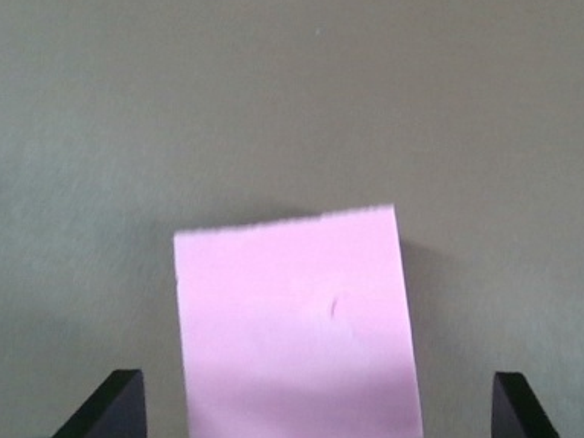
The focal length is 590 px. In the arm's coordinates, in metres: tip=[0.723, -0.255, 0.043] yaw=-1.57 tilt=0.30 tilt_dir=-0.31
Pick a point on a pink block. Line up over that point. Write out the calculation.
Pink block: pixel (298, 351)
Where the gripper would land: (318, 405)
Gap right in the picture ≈ -0.005 m
Gap up in the picture ≈ 0.015 m
Picture right, in the arm's axes = (cos(yaw), sin(yaw)) = (cos(-1.57), sin(-1.57)) = (0.001, -1.000)
Picture up, in the arm's axes = (-sin(yaw), cos(yaw)) = (1.000, 0.001)
Move = gap right × picture right + gap up × picture up = -0.005 × (0.001, -1.000) + 0.015 × (1.000, 0.001) = (0.015, 0.005) m
New position = tip + move = (0.723, -0.255) + (0.015, 0.005) = (0.738, -0.250) m
Distance to move = √(0.015² + 0.005²) = 0.016 m
Already lined up (within 0.02 m)? 0.016 < 0.02, so yes
